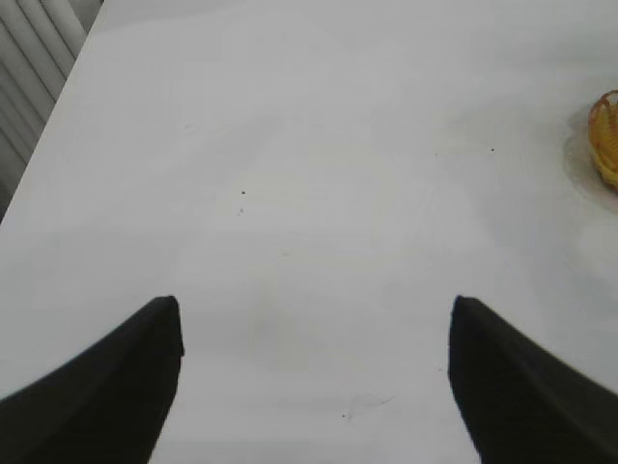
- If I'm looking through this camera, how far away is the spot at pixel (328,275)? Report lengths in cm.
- 38.7 cm
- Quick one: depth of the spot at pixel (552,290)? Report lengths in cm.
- 37.4 cm
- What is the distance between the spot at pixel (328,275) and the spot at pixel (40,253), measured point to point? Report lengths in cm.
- 23.4 cm
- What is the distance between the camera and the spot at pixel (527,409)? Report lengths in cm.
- 8.7 cm
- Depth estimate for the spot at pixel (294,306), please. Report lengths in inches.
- 14.7 in
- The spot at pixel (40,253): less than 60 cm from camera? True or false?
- true
